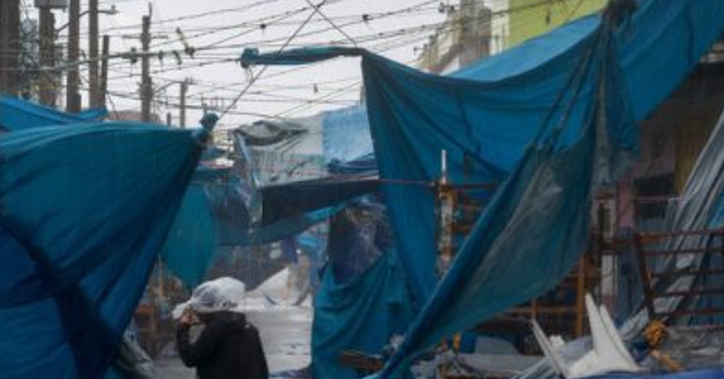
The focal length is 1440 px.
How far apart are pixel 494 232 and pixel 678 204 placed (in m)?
4.58

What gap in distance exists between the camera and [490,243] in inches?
348

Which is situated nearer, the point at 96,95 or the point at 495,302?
the point at 495,302

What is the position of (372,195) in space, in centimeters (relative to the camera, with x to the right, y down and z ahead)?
(14, 8, 2004)

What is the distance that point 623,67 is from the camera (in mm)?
12269

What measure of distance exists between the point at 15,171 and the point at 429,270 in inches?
256

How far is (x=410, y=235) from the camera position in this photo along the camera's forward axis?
13.7m

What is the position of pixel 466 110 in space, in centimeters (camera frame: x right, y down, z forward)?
(90, -69, 1267)

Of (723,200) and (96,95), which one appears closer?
(723,200)

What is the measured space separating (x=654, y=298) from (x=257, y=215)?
865 cm

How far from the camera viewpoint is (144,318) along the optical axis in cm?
2548

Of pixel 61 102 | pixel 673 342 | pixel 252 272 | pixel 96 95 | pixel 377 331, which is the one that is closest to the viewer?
pixel 673 342

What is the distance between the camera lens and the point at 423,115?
12720 millimetres

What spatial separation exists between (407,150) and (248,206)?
359 inches

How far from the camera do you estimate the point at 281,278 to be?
78.5 m

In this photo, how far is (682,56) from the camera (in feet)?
41.0

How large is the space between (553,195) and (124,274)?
9.06ft

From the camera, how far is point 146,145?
8.23m

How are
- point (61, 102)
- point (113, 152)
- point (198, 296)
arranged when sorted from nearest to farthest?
point (113, 152) → point (198, 296) → point (61, 102)

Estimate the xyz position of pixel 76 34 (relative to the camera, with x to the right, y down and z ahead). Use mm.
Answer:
(-5093, -2781, 25463)

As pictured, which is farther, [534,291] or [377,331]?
[377,331]

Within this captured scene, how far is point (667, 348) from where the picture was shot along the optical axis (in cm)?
1132

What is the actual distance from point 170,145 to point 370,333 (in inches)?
415
